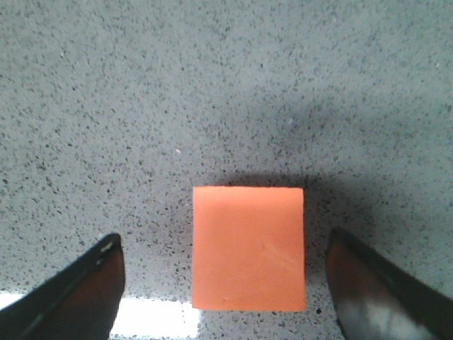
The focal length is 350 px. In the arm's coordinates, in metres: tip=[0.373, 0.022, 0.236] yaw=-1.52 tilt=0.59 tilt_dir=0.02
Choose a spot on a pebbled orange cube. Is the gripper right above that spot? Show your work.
Pebbled orange cube: at (248, 268)
Going straight down, the gripper lands at: (230, 253)
Error right in the image ≈ 0.009 m
Error up in the image ≈ -0.007 m
Image right, in the arm's axes = (cos(yaw), sin(yaw)) = (cos(-1.52), sin(-1.52)) = (0.051, -0.999)
Image up, in the arm's axes = (-sin(yaw), cos(yaw)) = (0.999, 0.051)
Move = error right * image right + error up * image up = 0.009 * (0.051, -0.999) + (-0.007) * (0.999, 0.051) = (-0.007, -0.009) m
Target = tip + move = (0.373, 0.022) + (-0.007, -0.009) = (0.366, 0.013) m
Distance to move = sqrt((-0.007)^2 + (-0.009)^2) = 0.011 m
Lined up (within 0.02 m)? 0.011 < 0.02, so yes
